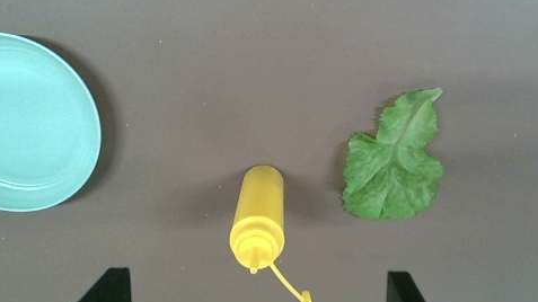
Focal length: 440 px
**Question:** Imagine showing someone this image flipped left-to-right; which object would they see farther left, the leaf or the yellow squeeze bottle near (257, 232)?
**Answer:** the leaf

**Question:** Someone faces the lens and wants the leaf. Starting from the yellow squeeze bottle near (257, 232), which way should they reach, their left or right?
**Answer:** left

